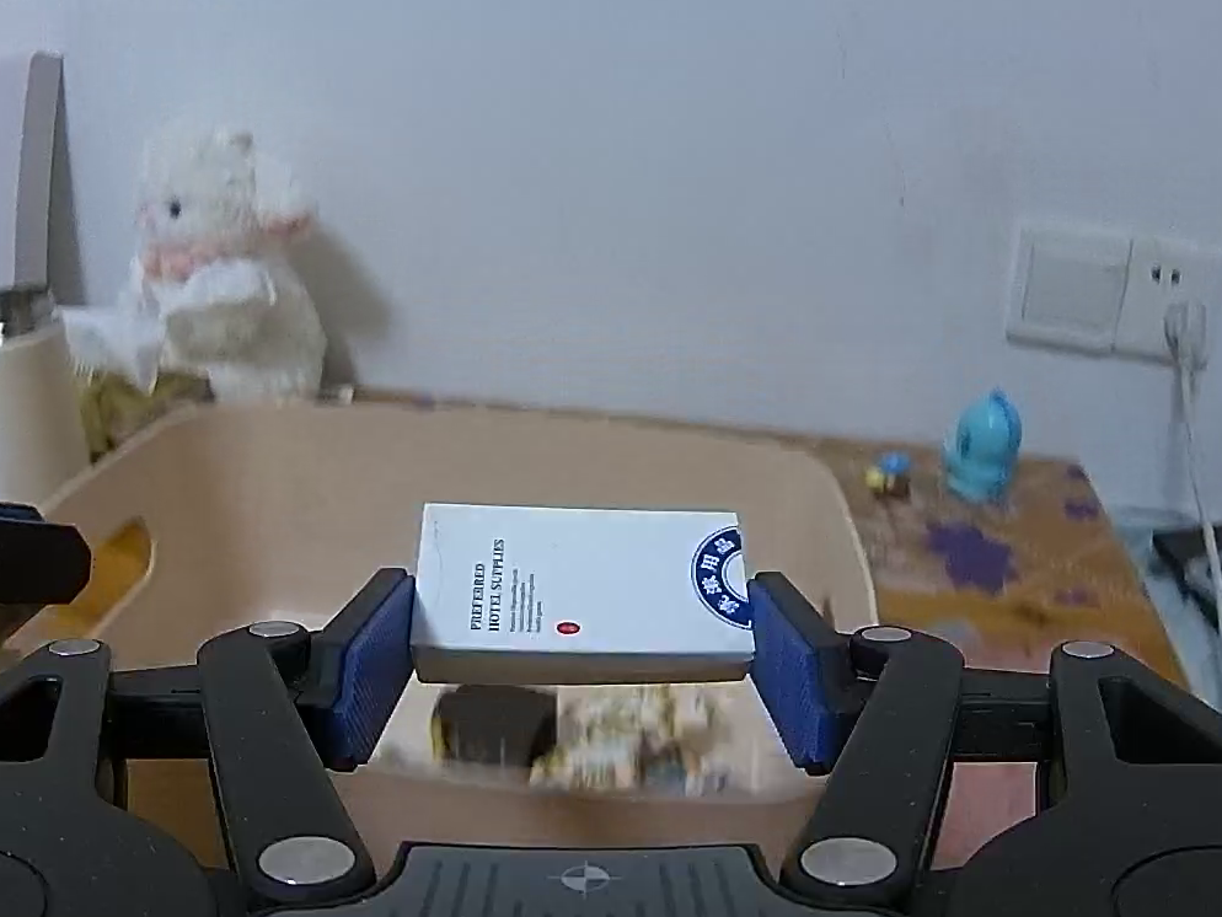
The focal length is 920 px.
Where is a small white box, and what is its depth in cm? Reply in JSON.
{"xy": [524, 591], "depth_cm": 13.7}
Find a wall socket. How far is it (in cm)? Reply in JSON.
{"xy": [1166, 269], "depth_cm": 55.8}
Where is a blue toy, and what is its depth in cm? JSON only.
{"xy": [981, 459], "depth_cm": 55.3}
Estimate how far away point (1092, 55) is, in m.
0.521
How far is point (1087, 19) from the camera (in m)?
0.513
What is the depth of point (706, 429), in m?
0.675
